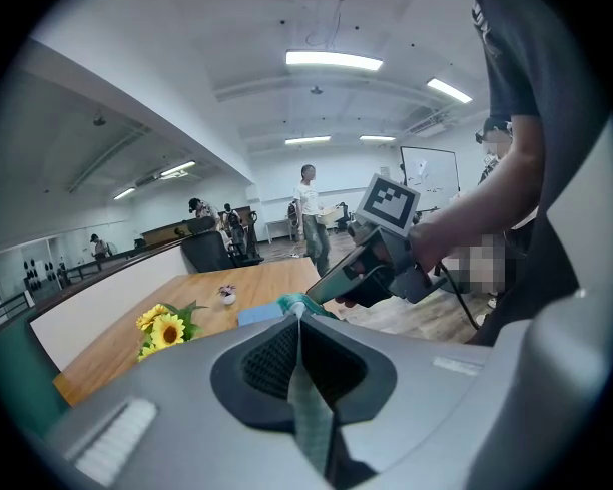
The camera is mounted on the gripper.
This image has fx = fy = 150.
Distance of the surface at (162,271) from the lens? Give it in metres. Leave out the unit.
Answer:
0.77
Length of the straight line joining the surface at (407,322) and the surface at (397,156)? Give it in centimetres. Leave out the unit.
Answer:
616
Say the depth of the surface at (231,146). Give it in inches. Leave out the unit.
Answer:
106
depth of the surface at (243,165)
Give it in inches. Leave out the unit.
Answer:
141
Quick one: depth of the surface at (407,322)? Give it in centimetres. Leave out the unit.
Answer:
119
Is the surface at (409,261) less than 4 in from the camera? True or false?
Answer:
false
